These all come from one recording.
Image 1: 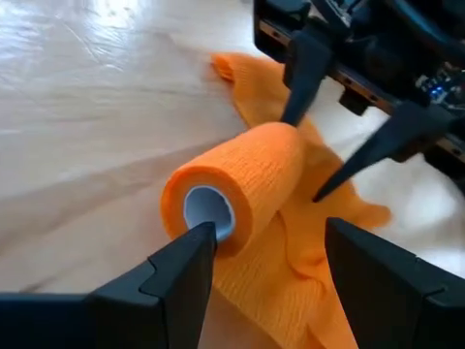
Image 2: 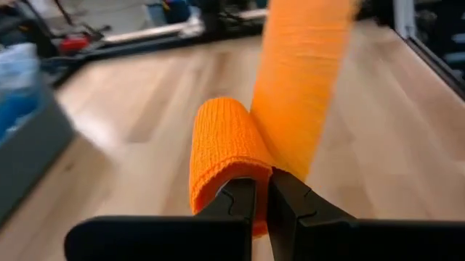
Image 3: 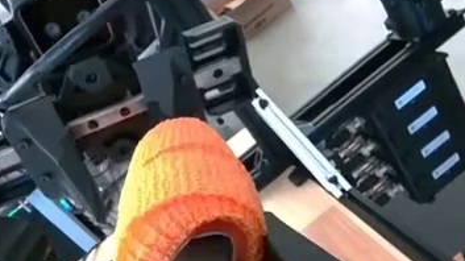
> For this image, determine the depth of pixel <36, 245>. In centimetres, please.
51.0 cm
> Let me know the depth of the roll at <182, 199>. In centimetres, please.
8.9 cm
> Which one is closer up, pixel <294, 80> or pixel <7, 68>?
Pixel <7, 68>
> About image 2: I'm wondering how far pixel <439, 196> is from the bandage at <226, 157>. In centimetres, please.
22.6 cm
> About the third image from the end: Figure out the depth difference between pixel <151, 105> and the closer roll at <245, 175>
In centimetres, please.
5.4 cm
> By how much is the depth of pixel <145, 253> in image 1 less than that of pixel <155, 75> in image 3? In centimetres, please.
10.5 cm
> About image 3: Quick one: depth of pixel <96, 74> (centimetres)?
24.2 cm
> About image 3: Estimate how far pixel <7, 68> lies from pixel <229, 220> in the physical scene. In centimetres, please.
25.1 cm
